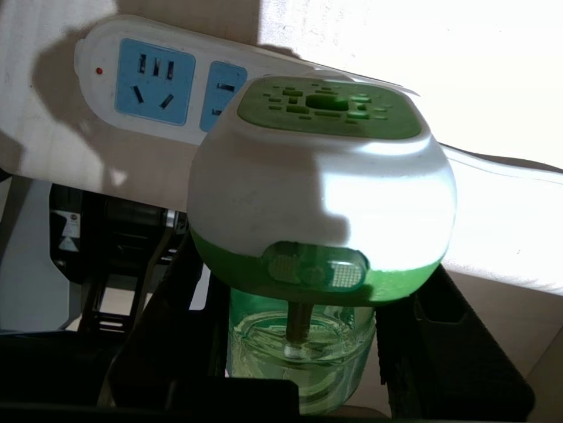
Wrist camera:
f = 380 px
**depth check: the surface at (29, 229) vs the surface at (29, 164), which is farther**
the surface at (29, 229)

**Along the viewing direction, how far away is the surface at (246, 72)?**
~191mm

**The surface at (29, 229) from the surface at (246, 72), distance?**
~783mm

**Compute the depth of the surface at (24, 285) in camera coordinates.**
~831mm

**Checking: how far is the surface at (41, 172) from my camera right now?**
~220mm

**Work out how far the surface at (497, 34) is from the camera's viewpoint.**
~209mm

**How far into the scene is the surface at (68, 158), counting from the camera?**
~218mm

